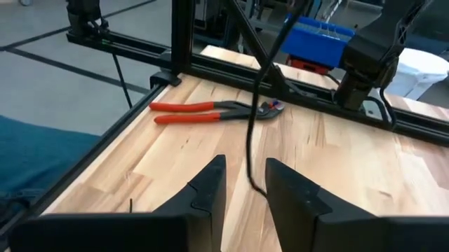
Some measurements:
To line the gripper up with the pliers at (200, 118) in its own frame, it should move 5.3 cm to the left and 6.3 cm down.
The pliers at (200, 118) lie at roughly 37.6 cm from the camera.
